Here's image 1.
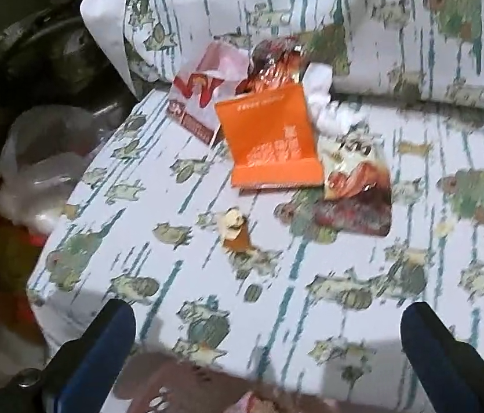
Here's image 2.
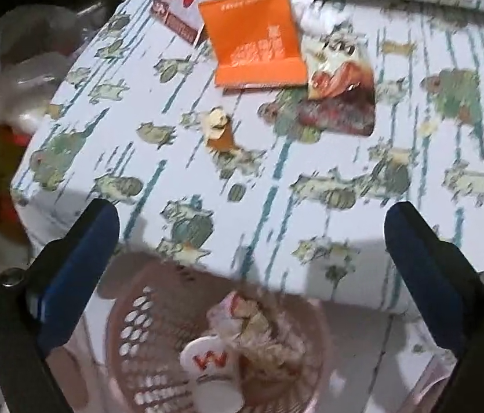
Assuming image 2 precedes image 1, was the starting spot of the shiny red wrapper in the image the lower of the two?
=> no
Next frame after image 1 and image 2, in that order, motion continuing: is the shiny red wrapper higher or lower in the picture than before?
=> higher
